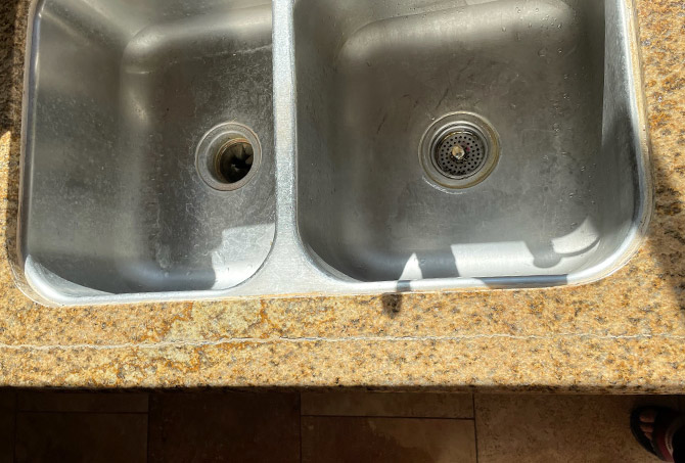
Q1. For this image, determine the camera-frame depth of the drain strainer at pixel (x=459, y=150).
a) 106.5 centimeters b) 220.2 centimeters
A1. a) 106.5 centimeters

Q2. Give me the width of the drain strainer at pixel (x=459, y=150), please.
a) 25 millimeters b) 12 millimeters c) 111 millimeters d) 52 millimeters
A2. c) 111 millimeters

